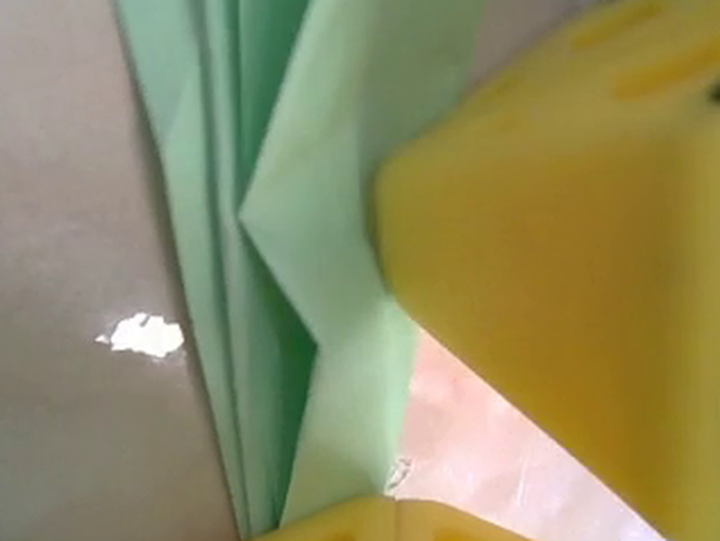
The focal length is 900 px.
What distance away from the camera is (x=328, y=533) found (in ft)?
0.27

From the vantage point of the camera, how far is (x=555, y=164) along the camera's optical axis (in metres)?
0.06

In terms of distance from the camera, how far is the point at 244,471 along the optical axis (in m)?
0.08

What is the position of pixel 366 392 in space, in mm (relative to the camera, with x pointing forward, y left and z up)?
(88, -1, -12)

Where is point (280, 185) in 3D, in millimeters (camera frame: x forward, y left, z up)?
(75, 7, 7)

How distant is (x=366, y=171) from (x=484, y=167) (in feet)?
0.06

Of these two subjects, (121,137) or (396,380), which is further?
(396,380)

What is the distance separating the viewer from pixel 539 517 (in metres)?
0.12

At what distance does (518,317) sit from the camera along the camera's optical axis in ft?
0.23

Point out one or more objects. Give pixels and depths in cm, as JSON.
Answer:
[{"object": "paper", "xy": [335, 7], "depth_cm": 7.5}]

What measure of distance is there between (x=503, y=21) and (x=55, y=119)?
52mm

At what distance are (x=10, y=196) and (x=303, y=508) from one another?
42 millimetres

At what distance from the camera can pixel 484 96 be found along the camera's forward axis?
0.09 metres

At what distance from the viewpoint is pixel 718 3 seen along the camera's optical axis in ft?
0.24

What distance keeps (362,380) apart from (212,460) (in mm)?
16

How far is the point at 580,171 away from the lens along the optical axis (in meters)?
0.06

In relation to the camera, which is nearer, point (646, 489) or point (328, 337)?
point (646, 489)
